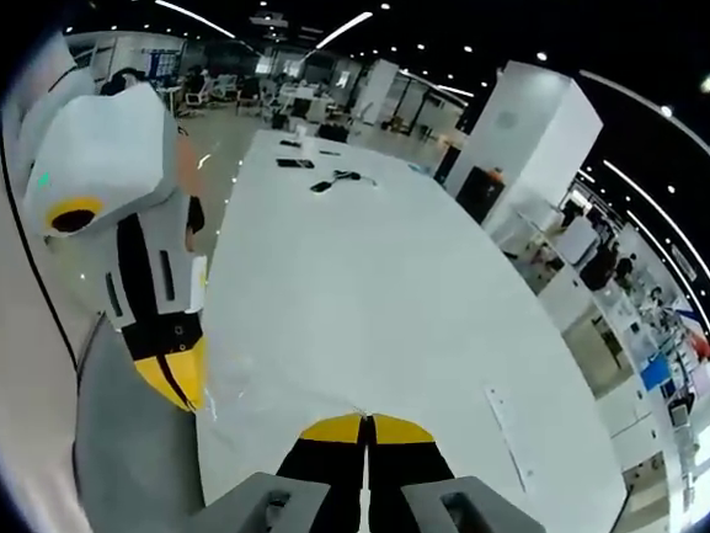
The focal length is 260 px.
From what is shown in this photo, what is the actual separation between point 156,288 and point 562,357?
1.090 m

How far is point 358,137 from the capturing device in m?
5.369

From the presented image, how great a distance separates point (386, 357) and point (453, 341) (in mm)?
197

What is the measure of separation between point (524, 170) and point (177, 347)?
2.972 m

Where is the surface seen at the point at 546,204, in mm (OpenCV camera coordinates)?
(1930, -677, 2063)

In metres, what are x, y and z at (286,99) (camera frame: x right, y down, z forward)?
(-1.455, -3.541, 4.498)

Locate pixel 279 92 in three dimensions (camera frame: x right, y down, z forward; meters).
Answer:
(-1.582, -3.669, 4.400)

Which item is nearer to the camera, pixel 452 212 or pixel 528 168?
pixel 452 212

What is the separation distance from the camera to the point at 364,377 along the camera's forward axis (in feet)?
1.437

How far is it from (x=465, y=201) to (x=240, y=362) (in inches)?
113.04

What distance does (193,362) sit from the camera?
0.395ft

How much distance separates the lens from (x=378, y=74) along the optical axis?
531.4 centimetres

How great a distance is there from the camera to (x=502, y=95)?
2.302 meters

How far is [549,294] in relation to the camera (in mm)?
1925

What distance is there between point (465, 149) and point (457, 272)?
2820 mm

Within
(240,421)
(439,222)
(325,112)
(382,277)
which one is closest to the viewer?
(240,421)

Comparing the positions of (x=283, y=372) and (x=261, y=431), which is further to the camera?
(x=283, y=372)

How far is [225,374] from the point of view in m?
0.355

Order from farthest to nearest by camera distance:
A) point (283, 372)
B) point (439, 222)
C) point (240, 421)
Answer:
point (439, 222), point (283, 372), point (240, 421)

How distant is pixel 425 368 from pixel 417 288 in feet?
0.804

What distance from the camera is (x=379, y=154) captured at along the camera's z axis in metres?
1.679

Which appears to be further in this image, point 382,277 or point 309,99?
point 309,99

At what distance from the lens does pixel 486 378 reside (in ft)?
1.699
